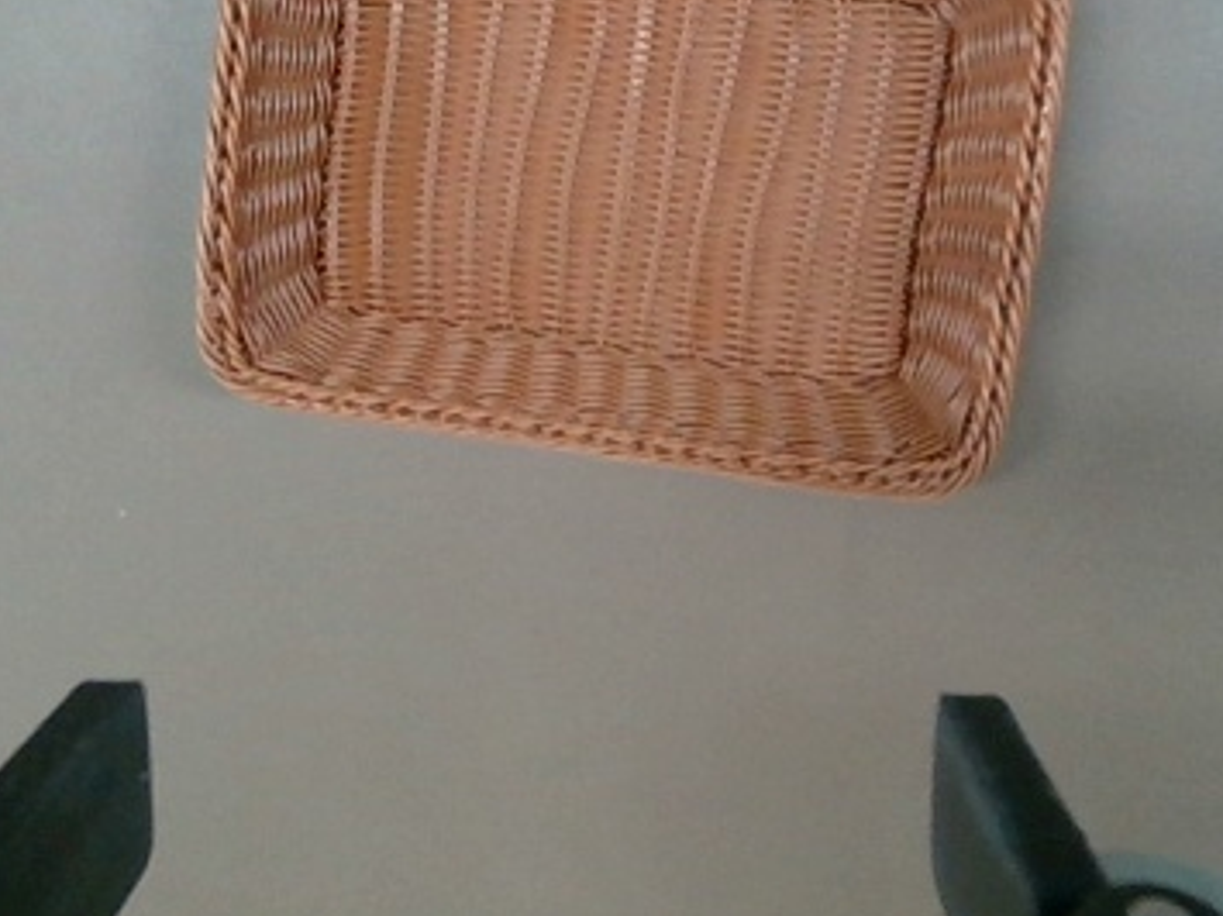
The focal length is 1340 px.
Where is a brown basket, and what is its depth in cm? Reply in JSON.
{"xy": [642, 160], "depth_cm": 60.9}
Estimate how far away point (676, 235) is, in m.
0.612
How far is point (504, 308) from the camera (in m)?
0.620
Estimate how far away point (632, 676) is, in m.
0.643
